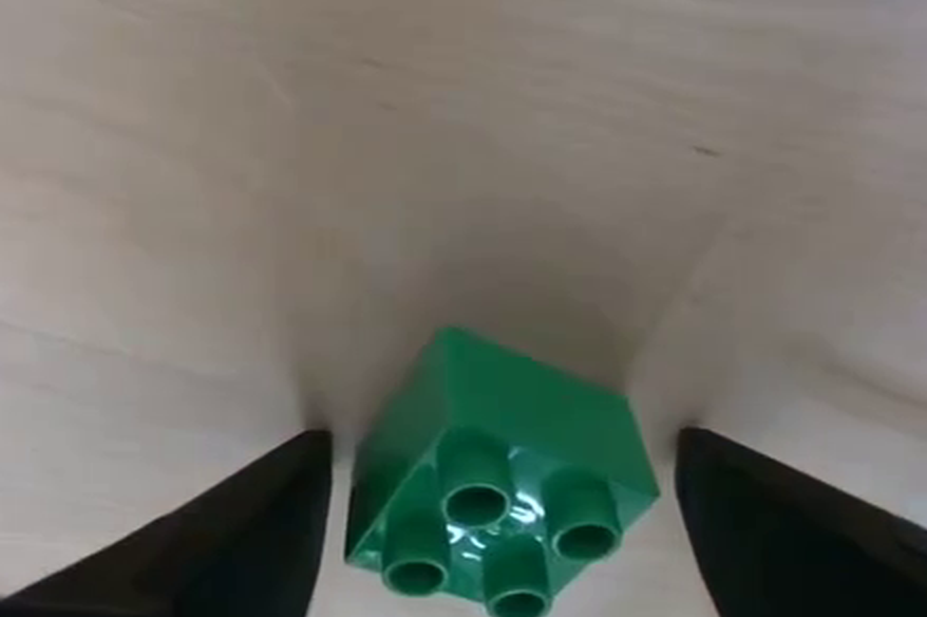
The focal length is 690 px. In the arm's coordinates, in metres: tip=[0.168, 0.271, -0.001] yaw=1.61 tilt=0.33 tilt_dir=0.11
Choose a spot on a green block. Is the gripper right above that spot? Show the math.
Green block: at (503, 487)
Going straight down, the gripper lands at: (500, 455)
Offset right in the picture ≈ -0.002 m
Offset up in the picture ≈ 0.016 m, after correcting for the viewing angle (in raw pixels, the point is below the landing spot)
Picture right, in the arm's axes = (cos(yaw), sin(yaw)) = (cos(1.61), sin(1.61)) = (-0.039, 0.999)
Picture up, in the arm's axes = (-sin(yaw), cos(yaw)) = (-0.999, -0.039)
Move = offset right × picture right + offset up × picture up = -0.002 × (-0.039, 0.999) + 0.016 × (-0.999, -0.039) = (-0.016, -0.003) m
Target = tip + move = (0.168, 0.271) + (-0.016, -0.003) = (0.152, 0.268) m
Length of the move = √((-0.016)² + (-0.003)²) = 0.016 m
Lined up (within 0.02 m)? 0.016 < 0.02, so yes
